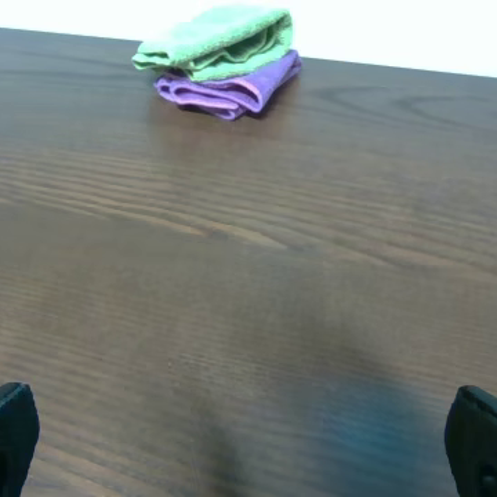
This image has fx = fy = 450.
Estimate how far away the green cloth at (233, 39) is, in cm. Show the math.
Physical span ~ 16.9 cm
Edges: (132, 60), (291, 28)
Span in the image = sqrt((291 - 132)**2 + (60 - 28)**2) = 162 px
Distance from the camera = focal length * physical span / span in the image = 450 * 16.9 / 162 = 46.9 cm
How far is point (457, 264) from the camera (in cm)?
31.5
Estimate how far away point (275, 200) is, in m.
0.364
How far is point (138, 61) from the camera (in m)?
0.436
